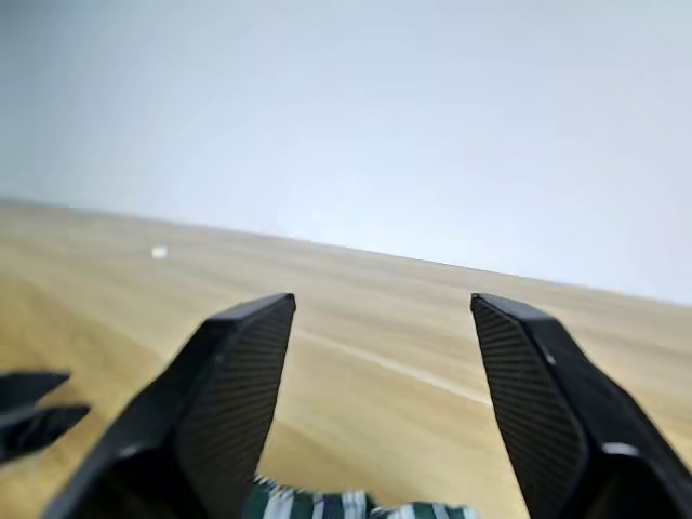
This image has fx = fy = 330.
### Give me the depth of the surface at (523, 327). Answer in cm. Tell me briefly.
Roughly 7 centimeters.

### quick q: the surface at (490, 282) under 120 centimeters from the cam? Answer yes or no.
Yes

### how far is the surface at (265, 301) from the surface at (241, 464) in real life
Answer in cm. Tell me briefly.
Looks like 4 centimeters.

